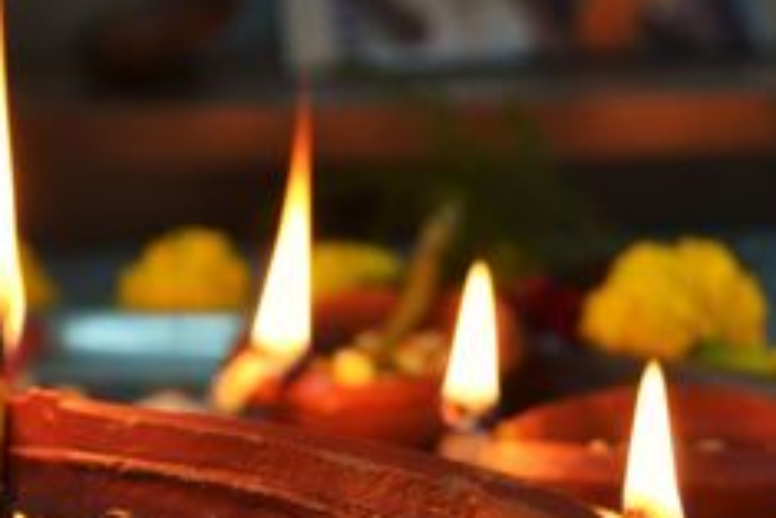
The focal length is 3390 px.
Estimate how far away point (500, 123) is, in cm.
90.5
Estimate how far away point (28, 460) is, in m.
0.53
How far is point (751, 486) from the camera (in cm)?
57.9
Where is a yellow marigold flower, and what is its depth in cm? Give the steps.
Pixel: (675, 301)
Opposite edges: (586, 308), (761, 295)
Span in pixels = √((761 - 586)² + (308 - 295)²) = 175 px
Real span ≈ 3.7 cm
Distance from the camera = focal length · real span / span in pixels = 3390 · 3.7 / 175 = 71.7 cm
